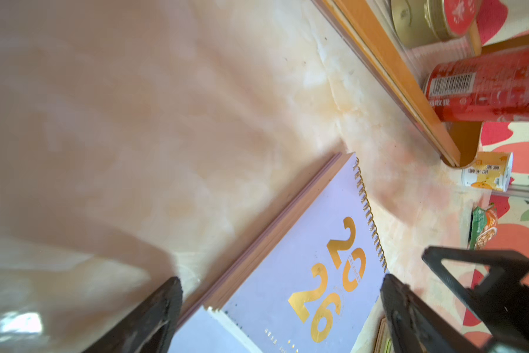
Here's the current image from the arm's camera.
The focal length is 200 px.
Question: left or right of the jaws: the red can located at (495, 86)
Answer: The answer is right.

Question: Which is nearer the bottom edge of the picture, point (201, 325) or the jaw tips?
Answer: Point (201, 325) is nearer the bottom of the picture than the jaw tips.

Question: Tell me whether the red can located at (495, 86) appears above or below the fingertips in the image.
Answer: In the image, the red can located at (495, 86) is above the fingertips.

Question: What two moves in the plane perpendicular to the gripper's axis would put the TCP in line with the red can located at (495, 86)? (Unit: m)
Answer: Move 0.206 m right and 0.072 m up.

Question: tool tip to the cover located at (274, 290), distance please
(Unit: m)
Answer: approx 0.030 m

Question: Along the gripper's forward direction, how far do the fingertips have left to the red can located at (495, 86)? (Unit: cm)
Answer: 14.0 cm from the fingertips.

